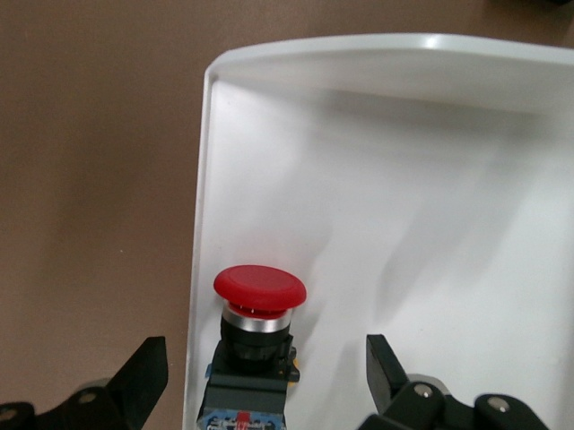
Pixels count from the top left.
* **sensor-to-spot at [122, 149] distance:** 29.1 cm
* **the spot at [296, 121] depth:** 15.5 cm
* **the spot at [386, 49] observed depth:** 10.5 cm
